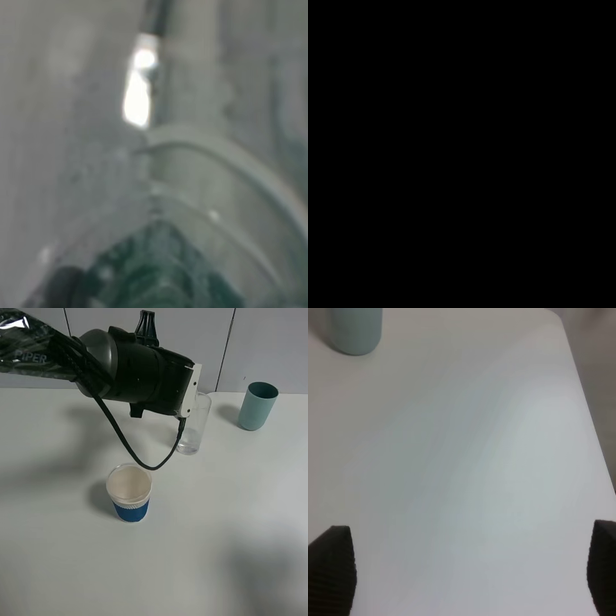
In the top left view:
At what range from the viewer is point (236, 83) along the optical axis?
0.856 ft

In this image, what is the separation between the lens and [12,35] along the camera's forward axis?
0.272 m

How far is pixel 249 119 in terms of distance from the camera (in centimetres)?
26.0

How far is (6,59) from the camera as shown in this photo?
0.275 meters

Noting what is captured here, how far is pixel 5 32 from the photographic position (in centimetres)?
27.1
